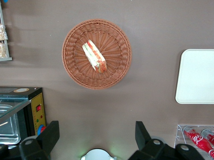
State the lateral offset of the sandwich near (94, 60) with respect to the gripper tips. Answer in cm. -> Left by 3.3 centimeters.
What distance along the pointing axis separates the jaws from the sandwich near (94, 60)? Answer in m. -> 0.334 meters.
